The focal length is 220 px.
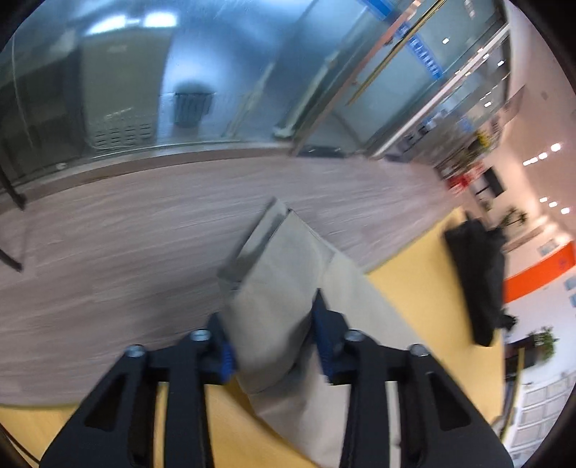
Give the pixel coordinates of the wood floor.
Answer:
(143, 252)

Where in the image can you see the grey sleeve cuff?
(273, 288)

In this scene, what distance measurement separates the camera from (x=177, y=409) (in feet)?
0.14

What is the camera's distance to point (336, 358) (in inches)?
2.88

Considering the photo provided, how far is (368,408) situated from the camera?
0.04m

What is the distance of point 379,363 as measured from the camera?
0.198 feet

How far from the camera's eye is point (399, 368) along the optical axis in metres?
0.06

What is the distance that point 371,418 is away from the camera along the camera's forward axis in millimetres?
41

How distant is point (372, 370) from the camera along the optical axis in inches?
2.27
